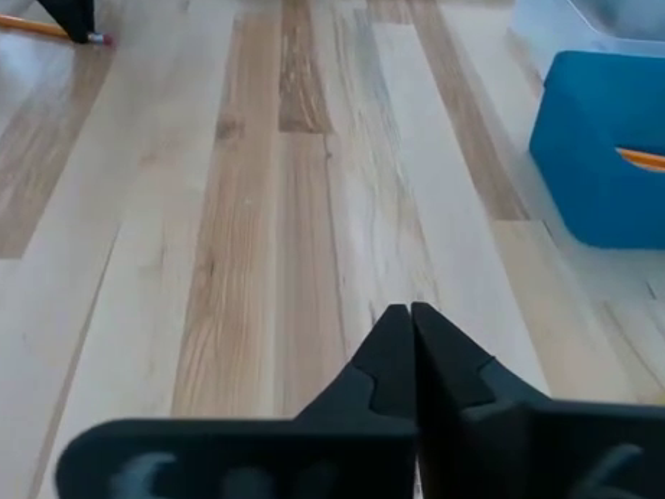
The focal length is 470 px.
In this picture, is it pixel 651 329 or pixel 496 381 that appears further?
pixel 651 329

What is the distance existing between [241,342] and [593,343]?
7.15 inches

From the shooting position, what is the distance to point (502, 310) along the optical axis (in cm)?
25.0

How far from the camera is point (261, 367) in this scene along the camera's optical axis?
0.22 meters

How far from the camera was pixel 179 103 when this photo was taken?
13.70 inches

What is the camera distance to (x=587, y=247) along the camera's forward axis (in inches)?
11.26

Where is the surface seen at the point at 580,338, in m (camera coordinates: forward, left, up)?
(0.242, -0.132, -0.047)

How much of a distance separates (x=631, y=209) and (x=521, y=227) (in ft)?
0.20

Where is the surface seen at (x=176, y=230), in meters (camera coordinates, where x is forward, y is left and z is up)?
(0.269, 0.088, 0.011)

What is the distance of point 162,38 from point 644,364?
42.7cm

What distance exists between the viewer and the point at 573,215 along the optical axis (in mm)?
288

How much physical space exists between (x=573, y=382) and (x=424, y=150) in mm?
184

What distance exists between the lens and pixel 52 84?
350mm

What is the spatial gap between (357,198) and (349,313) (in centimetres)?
8.6

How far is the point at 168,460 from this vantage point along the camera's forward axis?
0.04 m

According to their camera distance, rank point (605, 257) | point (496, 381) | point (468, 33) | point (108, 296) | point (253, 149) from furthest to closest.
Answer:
point (468, 33) > point (253, 149) > point (605, 257) > point (108, 296) > point (496, 381)

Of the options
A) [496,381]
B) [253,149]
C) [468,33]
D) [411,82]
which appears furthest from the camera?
[468,33]

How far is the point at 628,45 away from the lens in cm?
33.6

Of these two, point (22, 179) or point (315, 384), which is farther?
point (22, 179)

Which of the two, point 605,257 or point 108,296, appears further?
point 605,257

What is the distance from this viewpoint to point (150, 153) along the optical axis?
30.9 cm

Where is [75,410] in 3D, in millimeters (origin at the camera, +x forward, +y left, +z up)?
(200, 108, -68)

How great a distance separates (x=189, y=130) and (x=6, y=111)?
12.4 cm
